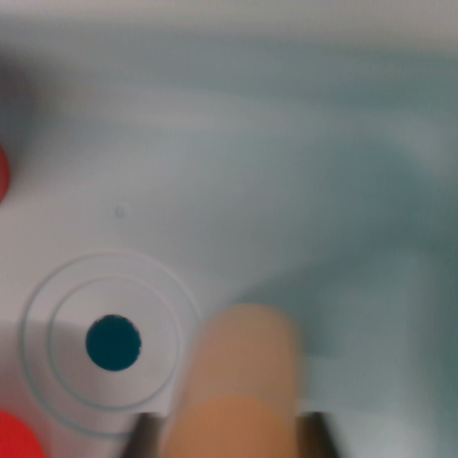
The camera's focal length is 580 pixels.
### To set a cup down right next to the pale sink basin at column 305, row 172, which side of the image should it go on, left or right?
Right.

### If this photo were flipped vertically, which side would the round drain at column 113, row 343 be on, right or left?
Left.

